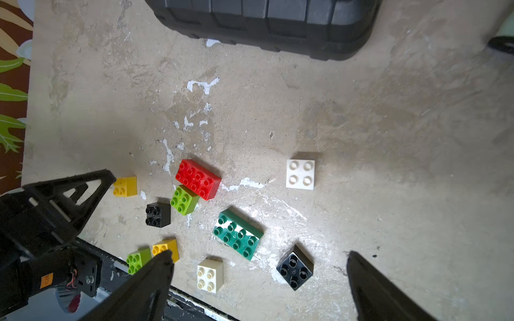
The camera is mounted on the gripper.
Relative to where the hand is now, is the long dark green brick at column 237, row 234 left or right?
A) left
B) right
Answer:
A
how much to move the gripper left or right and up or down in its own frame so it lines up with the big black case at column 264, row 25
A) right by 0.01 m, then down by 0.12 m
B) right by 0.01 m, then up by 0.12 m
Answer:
B
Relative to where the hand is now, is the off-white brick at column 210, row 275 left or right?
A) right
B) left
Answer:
B
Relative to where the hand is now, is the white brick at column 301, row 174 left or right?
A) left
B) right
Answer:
B
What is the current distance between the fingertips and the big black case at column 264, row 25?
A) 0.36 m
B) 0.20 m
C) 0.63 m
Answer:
B
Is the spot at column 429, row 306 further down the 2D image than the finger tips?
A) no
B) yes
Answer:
B
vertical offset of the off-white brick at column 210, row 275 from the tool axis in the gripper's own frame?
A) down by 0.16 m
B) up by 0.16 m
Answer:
A
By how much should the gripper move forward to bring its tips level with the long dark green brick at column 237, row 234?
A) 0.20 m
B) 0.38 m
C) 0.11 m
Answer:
C
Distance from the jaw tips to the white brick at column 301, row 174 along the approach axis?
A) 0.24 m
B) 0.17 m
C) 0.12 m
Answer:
C
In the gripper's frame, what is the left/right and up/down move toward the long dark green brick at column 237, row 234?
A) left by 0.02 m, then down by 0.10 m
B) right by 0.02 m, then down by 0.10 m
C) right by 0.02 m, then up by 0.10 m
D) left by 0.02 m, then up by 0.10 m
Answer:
A
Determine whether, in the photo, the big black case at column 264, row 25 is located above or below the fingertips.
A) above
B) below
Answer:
A
